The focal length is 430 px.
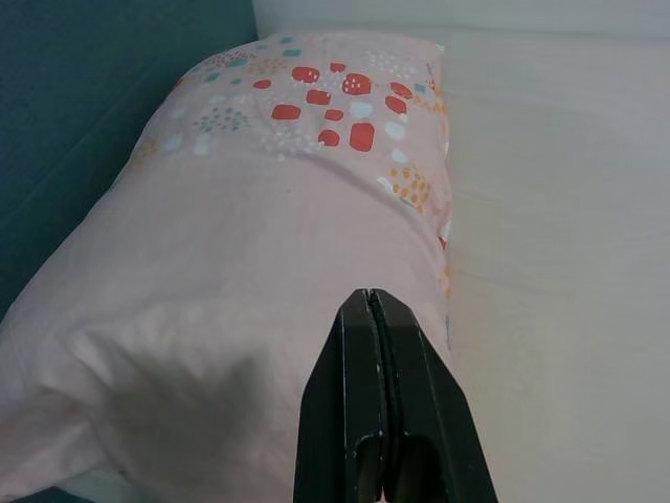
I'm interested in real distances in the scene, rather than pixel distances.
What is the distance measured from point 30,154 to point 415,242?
0.376 meters

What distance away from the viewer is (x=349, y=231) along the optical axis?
13.31 inches

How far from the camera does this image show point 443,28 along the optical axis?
2.671 ft

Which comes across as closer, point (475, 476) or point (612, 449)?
point (475, 476)

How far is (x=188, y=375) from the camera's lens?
27.4 cm

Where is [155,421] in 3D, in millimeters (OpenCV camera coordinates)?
(-125, 120, 296)

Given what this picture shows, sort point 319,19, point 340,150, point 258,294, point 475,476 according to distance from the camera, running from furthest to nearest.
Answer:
point 319,19 → point 340,150 → point 258,294 → point 475,476

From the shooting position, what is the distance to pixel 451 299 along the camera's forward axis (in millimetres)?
412

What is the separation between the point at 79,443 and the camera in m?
0.345

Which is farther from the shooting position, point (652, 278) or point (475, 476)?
point (652, 278)

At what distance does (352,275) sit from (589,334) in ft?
0.803

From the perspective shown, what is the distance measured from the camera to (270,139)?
39.8 cm

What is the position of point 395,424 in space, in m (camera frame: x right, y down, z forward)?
(0.010, 0.029, 0.069)

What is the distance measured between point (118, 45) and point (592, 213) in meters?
0.579

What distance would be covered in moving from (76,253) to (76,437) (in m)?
0.148

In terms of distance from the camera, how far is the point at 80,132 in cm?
45.9

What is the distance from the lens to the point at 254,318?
28.3 centimetres

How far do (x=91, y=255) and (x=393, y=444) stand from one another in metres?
0.334

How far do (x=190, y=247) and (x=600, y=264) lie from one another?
40.5 cm

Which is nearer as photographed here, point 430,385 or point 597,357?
point 430,385

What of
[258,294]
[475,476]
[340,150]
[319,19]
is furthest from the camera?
[319,19]

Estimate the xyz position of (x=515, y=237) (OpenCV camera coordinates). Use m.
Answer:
(0.197, -0.013, 0.462)

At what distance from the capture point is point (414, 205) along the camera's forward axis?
381mm
